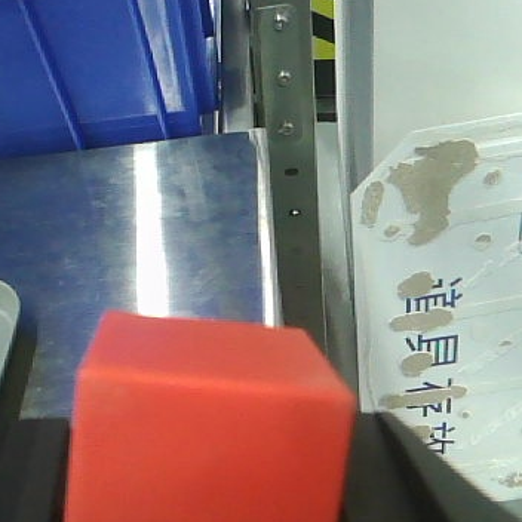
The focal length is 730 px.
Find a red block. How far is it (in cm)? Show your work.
Pixel: (211, 432)
Endpoints: (71, 466), (341, 489)
Apparent size = √((341 - 71)² + (489 - 466)²) = 271 px
Real size ≈ 3.5 cm
Distance from the camera = focal length · real size / apparent size = 730 · 3.5 / 271 = 9.4 cm
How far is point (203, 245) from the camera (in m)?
0.436
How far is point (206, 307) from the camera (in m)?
0.397
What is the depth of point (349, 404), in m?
0.094
